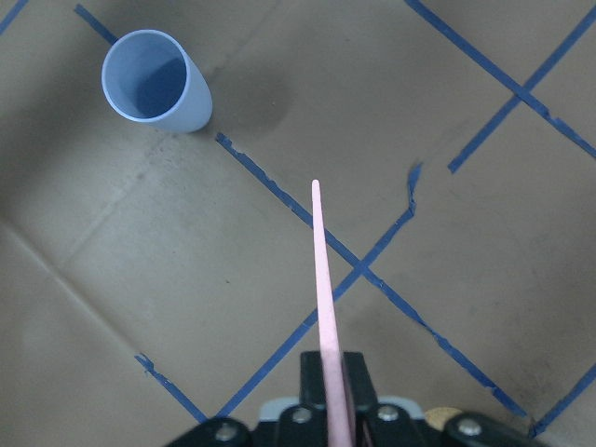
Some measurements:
Taking depth into account, the spot at pixel 522,399 and the spot at pixel 11,387 are 56.2 centimeters apart.
The camera is separated from the spot at pixel 128,125 by 48.0 centimeters.
The 3D distance between the spot at pixel 141,275 and the spot at pixel 108,347 comes to 9.0 centimeters.
When the spot at pixel 180,126 and the spot at pixel 108,347 are compared by camera distance, the farther is the spot at pixel 108,347.
Judging by eye, the spot at pixel 302,206 is 45.8 centimeters from the camera.
